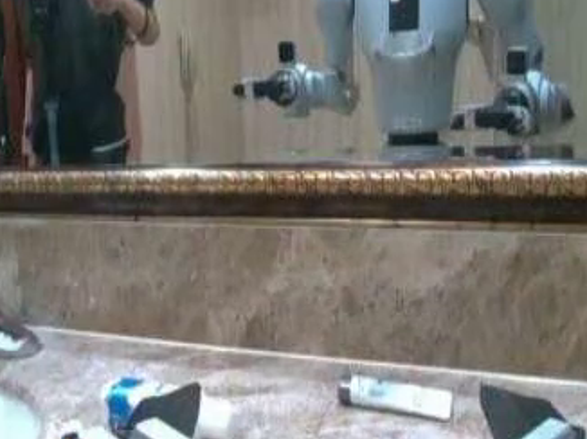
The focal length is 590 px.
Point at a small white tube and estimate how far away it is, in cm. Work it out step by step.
Location: (368, 393)
Edge pixels: (338, 387), (452, 406)
Size in the image = √((452 − 338)² + (406 − 387)²) = 116 px
Real size ≈ 11.5 cm
Depth = focal length × real size / size in the image = 590 × 11.5 / 116 = 58.5 cm
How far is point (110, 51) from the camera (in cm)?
172.1
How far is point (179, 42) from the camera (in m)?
2.42
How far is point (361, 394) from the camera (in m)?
0.60
